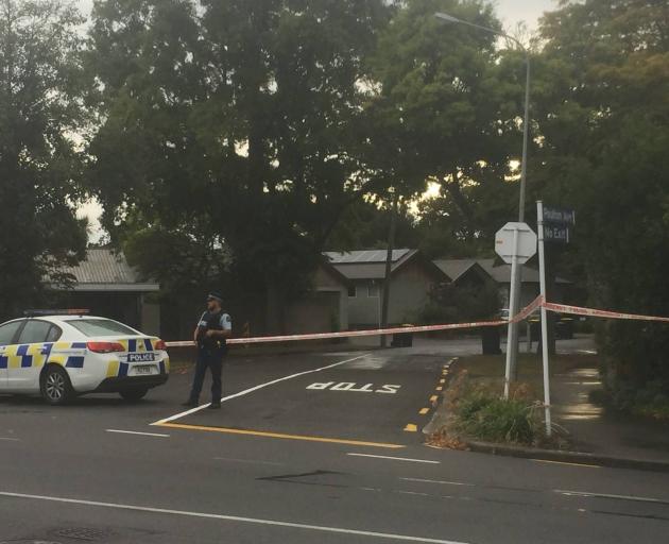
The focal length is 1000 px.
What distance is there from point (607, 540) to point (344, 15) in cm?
2937

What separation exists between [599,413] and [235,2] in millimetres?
24087

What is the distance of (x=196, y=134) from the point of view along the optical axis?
108 feet

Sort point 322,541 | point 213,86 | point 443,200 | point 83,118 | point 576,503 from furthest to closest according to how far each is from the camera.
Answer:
point 443,200 > point 213,86 > point 83,118 > point 576,503 > point 322,541

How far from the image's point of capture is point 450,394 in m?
17.7

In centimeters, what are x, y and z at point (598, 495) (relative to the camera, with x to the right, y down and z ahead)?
(234, 198, 886)

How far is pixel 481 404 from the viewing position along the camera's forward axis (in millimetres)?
12852

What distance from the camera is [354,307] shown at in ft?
208

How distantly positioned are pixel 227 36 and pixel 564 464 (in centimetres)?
2554

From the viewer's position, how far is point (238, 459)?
10.4m

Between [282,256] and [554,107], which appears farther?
[282,256]

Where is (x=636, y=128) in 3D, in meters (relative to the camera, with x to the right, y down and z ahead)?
(4.96, -2.36, 16.39)

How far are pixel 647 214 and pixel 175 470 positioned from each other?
28.5ft

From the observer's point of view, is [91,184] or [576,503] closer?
[576,503]

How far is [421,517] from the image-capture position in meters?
7.56

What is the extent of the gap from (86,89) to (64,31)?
1625 mm

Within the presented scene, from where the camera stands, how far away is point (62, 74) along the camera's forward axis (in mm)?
26391

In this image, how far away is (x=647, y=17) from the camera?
90.1 ft

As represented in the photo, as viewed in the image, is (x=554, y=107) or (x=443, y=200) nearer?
(x=554, y=107)

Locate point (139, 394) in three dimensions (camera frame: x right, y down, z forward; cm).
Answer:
(-325, 204, 1666)

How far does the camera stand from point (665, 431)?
42.2ft

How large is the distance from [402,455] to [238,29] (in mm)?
24761

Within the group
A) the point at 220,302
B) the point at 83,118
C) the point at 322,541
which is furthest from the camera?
the point at 83,118
